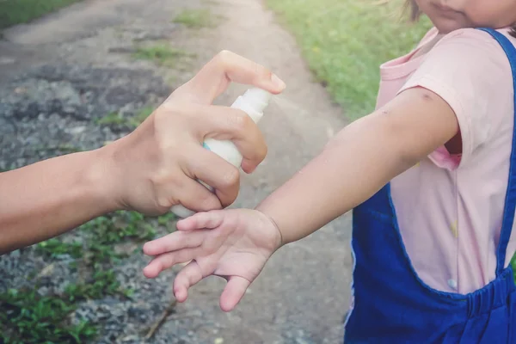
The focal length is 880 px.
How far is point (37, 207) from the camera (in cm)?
72.8
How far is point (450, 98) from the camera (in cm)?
68.2
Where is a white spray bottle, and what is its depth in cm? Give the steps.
Location: (227, 147)
Edge pixels: (181, 216), (263, 90)
Apparent size = √((263 - 181)² + (216 - 90)²) = 150 px
True size ≈ 11.8 cm
Depth = focal length × true size / apparent size = 880 × 11.8 / 150 = 69.2 cm
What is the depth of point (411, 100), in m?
0.693
